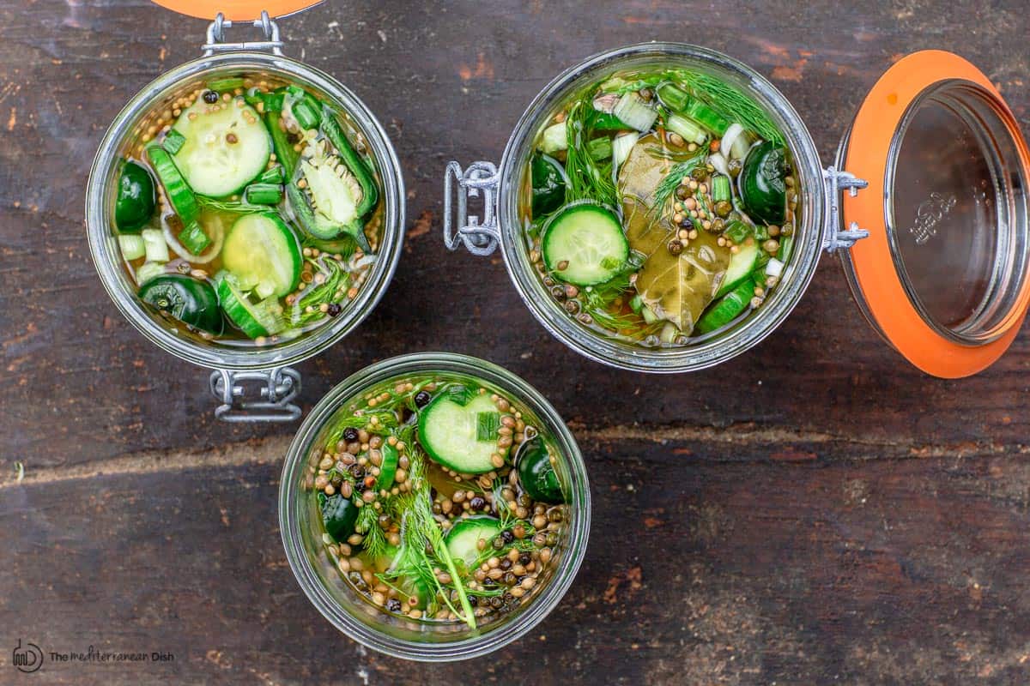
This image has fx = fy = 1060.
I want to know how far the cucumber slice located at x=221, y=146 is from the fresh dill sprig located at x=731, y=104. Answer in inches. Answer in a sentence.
The direct distance between the cucumber slice located at x=221, y=146 and the fresh dill sprig located at x=731, y=104 works out to 6.8 in.
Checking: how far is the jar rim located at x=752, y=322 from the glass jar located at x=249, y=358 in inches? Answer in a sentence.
The segment joining the jar rim located at x=752, y=322 and the glass jar located at x=249, y=358 has a length of 6.7 in.
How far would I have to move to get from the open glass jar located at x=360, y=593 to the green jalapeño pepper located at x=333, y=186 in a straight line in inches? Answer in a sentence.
distance from the open glass jar located at x=360, y=593 to the green jalapeño pepper located at x=333, y=186 is roughly 5.6 in
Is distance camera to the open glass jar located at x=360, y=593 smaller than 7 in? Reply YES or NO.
NO
